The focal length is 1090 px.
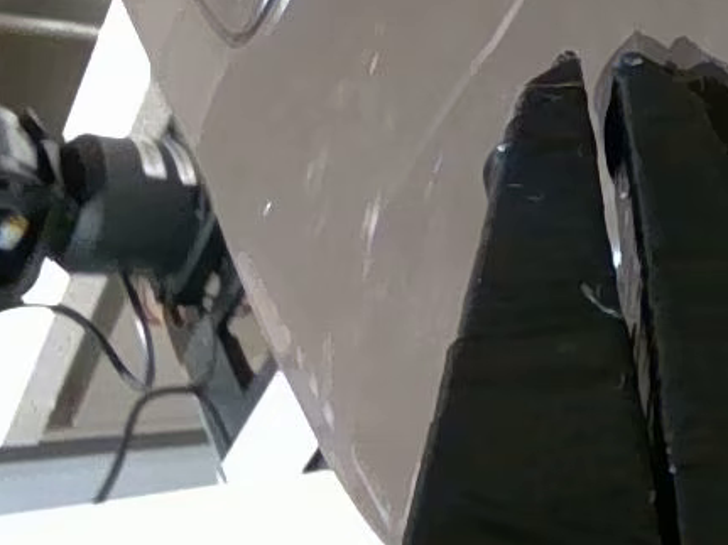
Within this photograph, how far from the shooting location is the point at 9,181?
58.5 centimetres

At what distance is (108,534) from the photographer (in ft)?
1.47

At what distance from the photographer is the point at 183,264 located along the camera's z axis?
65.5 cm

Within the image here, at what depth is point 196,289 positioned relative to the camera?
2.177 feet

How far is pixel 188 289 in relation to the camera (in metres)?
0.66
